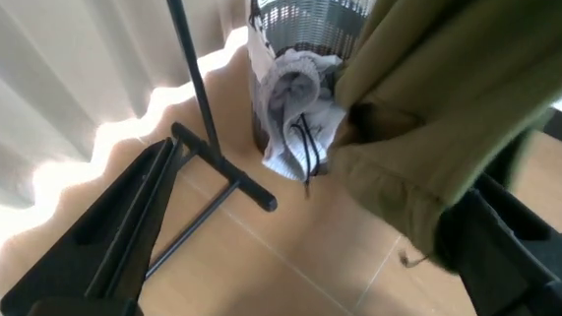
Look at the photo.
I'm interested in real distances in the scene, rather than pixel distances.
**Question:** How far is the spot at pixel (302, 72) from the spot at pixel (330, 194)? Use a full sentence.
**Answer:** From the spot at pixel (302, 72) to the spot at pixel (330, 194) it is 19.2 inches.

**Question:** the depth at the spot at pixel (302, 72)? Use a full sentence.
**Answer:** The camera sees the spot at pixel (302, 72) at a depth of 17.2 inches.

**Question:** Distance, the spot at pixel (313, 270) to the spot at pixel (454, 227)? Use a full sentence.
**Answer:** The direct distance between the spot at pixel (313, 270) and the spot at pixel (454, 227) works out to 25.8 inches.

**Question:** distance from camera to the spot at pixel (340, 219)? Use a full sentence.
**Answer:** The photo places the spot at pixel (340, 219) at a depth of 32.7 inches.

